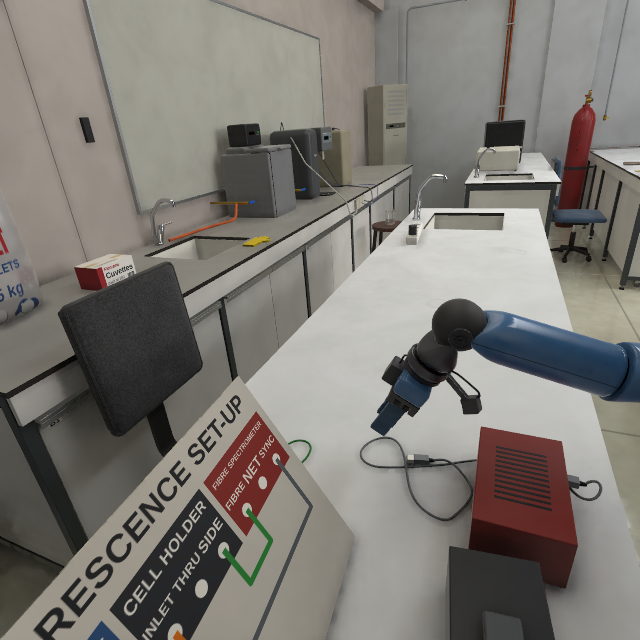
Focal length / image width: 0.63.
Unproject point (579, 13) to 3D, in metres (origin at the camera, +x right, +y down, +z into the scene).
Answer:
(3.080, -3.638, 4.925)

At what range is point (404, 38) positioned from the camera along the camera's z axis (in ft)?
18.802

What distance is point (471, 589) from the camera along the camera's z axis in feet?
1.502

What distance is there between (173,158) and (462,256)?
1.797 metres

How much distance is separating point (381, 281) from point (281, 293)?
0.996 m

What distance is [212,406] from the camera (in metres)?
0.497

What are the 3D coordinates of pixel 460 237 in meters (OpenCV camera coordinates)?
(0.702, -0.412, 2.074)

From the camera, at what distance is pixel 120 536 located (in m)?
0.360

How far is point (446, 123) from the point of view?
596.9 centimetres

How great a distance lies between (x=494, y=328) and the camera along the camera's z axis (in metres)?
0.555

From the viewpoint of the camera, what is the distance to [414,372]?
24.49 inches

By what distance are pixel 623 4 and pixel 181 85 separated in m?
5.383

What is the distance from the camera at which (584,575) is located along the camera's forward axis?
0.545 metres

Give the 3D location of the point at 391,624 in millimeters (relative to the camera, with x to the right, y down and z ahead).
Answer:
(88, 374, 509)

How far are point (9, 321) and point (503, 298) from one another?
1.728 m

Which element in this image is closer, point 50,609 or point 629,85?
point 50,609

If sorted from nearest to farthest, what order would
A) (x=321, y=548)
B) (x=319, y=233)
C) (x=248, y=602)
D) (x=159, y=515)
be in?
(x=159, y=515) < (x=248, y=602) < (x=321, y=548) < (x=319, y=233)

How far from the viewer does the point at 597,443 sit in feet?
2.477

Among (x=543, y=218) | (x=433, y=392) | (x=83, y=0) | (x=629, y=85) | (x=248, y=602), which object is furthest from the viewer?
(x=629, y=85)

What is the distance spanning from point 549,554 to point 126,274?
5.876 feet

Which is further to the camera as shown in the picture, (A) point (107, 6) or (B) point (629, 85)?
(B) point (629, 85)

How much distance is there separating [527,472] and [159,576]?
49.8cm

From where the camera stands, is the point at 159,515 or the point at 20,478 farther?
the point at 20,478
